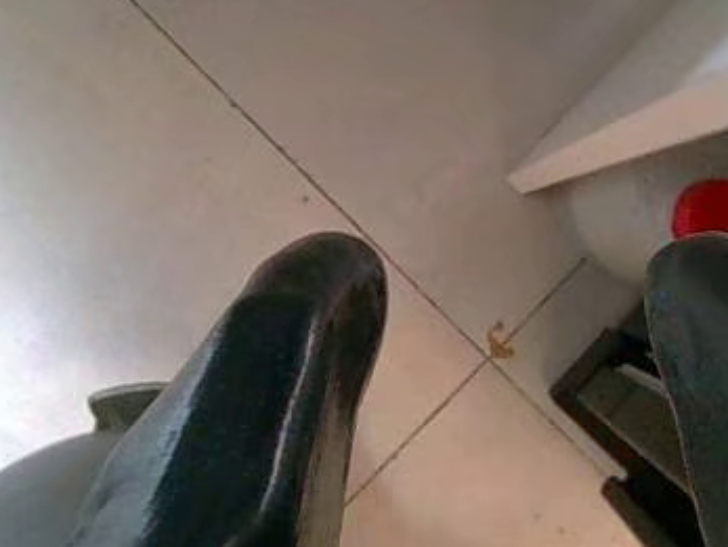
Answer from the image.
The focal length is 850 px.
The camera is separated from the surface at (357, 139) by 66.9 centimeters.
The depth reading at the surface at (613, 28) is 65.2 centimeters.
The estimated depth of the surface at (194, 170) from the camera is 67.0 centimeters.
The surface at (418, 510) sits 70.1 centimeters from the camera.
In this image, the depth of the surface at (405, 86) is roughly 66.5 centimeters.
